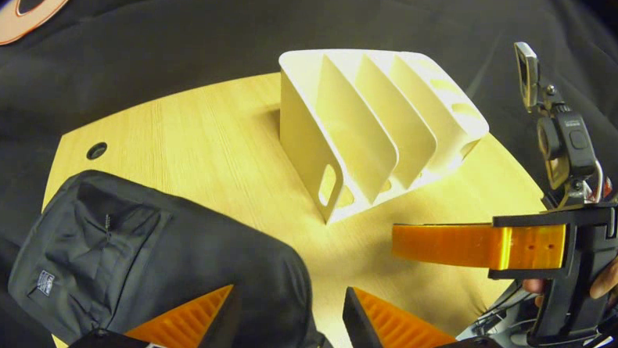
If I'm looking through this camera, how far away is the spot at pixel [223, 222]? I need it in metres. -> 0.323 m from the camera.
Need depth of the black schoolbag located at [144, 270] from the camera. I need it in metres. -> The black schoolbag located at [144, 270] sits about 0.243 m away.
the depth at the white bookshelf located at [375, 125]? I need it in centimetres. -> The depth is 33.4 cm.
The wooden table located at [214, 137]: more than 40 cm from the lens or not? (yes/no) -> yes
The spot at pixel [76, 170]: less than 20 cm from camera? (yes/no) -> no
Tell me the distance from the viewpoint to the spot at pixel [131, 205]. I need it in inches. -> About 11.5 in.
